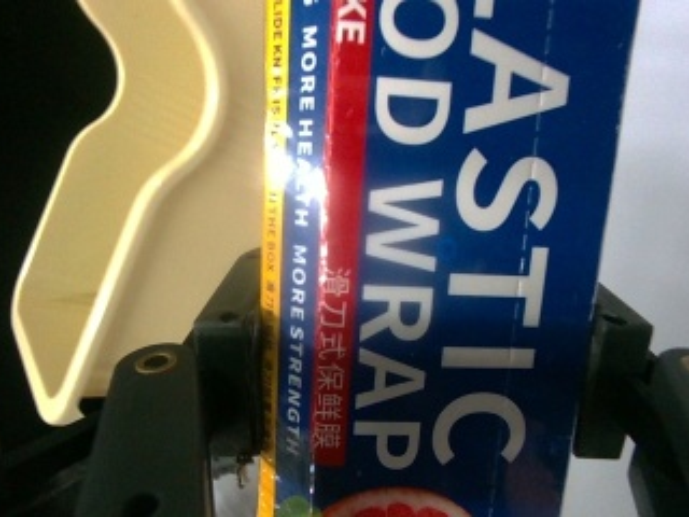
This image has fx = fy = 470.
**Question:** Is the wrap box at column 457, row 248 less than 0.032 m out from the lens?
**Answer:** no

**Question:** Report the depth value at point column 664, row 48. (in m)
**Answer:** about 0.233 m

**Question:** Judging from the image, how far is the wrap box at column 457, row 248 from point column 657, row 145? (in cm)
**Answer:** about 21.4 cm

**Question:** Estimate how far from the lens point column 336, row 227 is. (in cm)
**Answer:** about 6.9 cm

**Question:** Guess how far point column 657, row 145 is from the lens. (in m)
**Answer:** about 0.225 m

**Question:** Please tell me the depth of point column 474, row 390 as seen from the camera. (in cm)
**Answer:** about 7.4 cm

